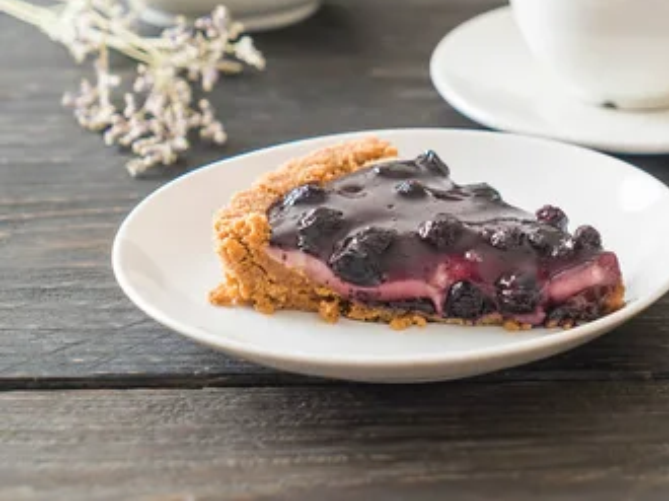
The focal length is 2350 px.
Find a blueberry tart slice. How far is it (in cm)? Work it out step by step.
Position in the image: (406, 248)
Opposite edges: (215, 224), (617, 272)
Span in the image = sqrt((617 - 215)^2 + (272 - 224)^2) = 405 px
Real span ≈ 11.5 cm
Depth = focal length * real span / span in the image = 2350 * 11.5 / 405 = 66.7 cm
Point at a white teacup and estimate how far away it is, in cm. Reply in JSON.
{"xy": [653, 11], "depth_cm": 78.9}
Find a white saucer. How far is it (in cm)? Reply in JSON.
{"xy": [378, 349], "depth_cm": 65.3}
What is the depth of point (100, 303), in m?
0.69
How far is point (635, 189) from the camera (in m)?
0.72
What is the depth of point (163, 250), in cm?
68.4
